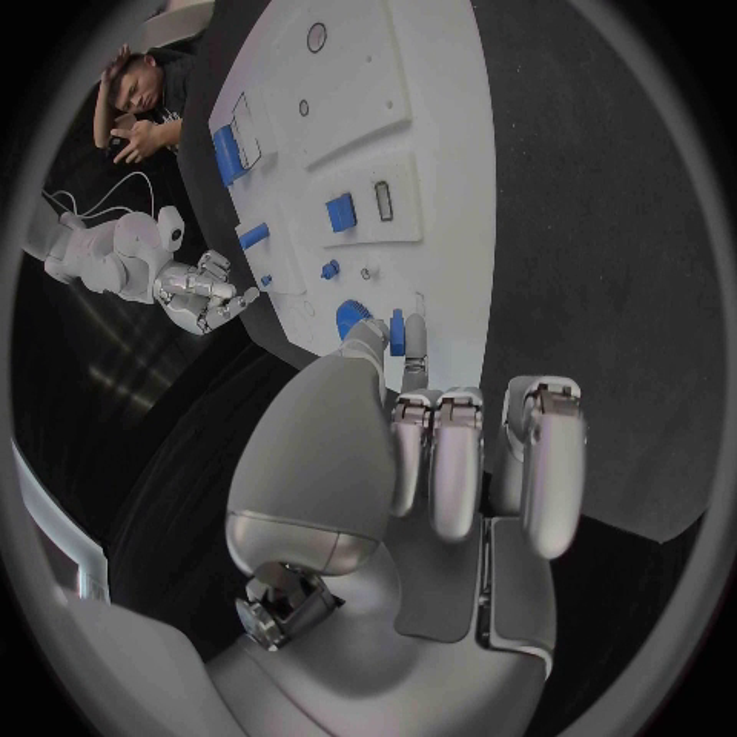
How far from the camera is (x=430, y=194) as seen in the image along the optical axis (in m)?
0.12

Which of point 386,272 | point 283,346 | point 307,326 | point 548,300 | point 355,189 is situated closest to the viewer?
point 548,300

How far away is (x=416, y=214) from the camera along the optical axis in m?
0.13

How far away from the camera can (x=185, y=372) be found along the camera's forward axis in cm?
93.3

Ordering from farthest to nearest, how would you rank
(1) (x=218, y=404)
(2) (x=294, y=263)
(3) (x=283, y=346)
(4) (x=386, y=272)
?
(1) (x=218, y=404)
(3) (x=283, y=346)
(2) (x=294, y=263)
(4) (x=386, y=272)

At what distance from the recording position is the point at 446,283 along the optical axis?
0.492 feet

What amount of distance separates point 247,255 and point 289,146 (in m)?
0.20

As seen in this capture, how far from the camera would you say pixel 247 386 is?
3.026 ft

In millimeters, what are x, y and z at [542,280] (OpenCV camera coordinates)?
(116, -47, 104)

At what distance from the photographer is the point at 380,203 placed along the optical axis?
0.445ft

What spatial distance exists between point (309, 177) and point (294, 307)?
0.647 ft

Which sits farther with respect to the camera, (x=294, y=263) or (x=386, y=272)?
(x=294, y=263)

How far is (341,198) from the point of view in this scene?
14.0 cm

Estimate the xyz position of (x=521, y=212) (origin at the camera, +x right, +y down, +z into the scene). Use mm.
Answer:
(93, -77, 93)

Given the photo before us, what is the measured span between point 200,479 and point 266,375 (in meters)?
0.51

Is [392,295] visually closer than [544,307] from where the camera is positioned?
No

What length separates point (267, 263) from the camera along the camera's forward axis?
275 millimetres

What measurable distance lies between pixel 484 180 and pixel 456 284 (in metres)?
0.07

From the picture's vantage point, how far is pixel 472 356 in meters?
0.17

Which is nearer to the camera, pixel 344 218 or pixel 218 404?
pixel 344 218

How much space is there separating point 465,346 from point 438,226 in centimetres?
8.5

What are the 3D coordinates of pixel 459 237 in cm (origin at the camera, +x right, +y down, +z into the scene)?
(6.2, -7.2, 12.4)

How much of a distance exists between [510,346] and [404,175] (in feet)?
0.43
